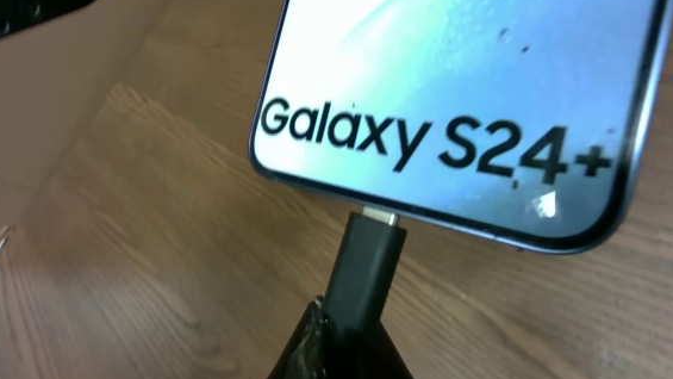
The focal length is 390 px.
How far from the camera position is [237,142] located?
46.1 centimetres

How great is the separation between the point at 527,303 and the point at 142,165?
501 mm

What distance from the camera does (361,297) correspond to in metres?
0.08

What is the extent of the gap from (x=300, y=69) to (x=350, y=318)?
0.05 m

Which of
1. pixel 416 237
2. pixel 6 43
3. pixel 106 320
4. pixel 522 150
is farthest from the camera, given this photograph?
pixel 6 43

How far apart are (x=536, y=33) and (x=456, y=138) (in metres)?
0.02

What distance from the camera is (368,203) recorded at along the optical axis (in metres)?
0.07

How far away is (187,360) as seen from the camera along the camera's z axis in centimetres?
38.4

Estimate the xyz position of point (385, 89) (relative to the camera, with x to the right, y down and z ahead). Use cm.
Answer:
(0.9, -1.9, 7.1)

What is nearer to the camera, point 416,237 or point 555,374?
point 555,374

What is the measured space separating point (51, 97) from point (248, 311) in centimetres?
51.7

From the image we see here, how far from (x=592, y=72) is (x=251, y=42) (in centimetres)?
52.2

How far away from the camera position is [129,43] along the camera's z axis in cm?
66.6

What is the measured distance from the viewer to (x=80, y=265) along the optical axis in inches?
20.86

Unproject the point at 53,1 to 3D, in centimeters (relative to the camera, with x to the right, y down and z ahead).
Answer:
(-9.8, -6.5, 13.4)

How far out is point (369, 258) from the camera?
7.6 cm

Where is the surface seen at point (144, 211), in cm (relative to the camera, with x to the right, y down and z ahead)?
(-24.4, 2.8, 50.1)

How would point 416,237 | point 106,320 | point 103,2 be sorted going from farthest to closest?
point 103,2 → point 106,320 → point 416,237

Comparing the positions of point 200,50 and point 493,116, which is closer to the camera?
point 493,116

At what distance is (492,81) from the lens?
0.201 ft

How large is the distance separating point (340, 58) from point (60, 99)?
71.8cm

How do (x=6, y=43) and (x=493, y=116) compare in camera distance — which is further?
(x=6, y=43)

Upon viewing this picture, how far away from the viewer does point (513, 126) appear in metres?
0.06
